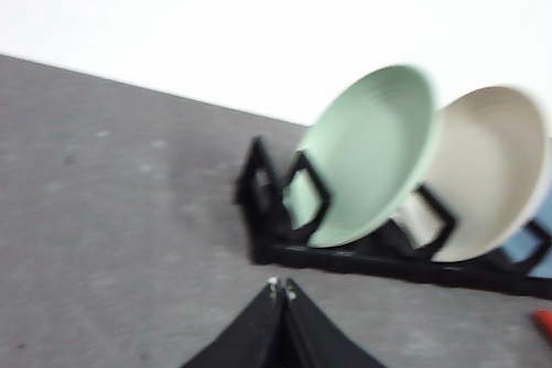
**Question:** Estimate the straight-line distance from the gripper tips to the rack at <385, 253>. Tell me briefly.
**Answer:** Looks like 16.5 inches.

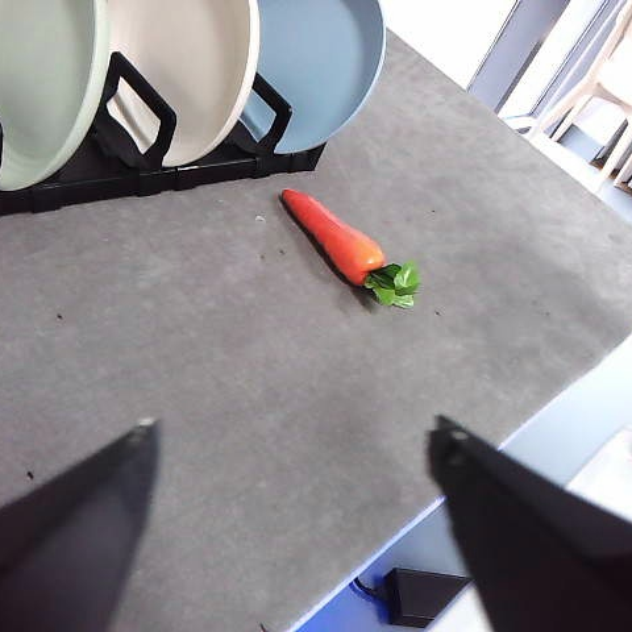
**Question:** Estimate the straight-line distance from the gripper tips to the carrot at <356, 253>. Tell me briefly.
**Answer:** Looks like 16.8 inches.

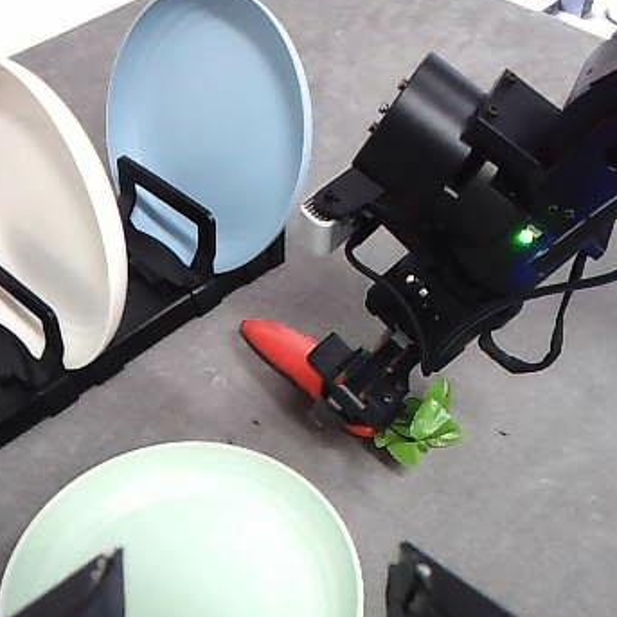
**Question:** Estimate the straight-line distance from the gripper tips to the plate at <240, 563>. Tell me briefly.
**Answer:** Looks like 14.1 inches.

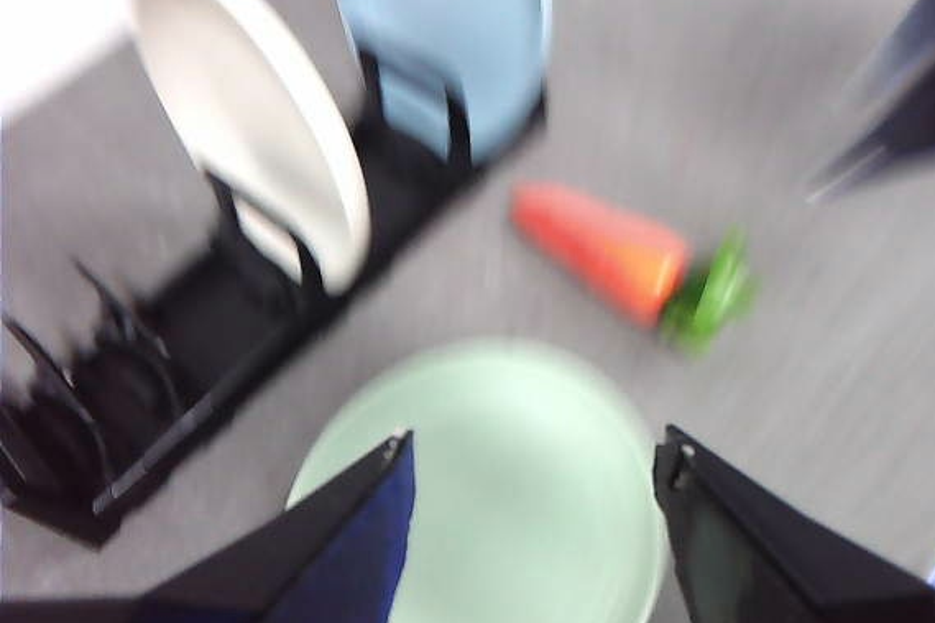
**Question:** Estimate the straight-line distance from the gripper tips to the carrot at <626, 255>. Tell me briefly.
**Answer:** Looks like 12.9 inches.

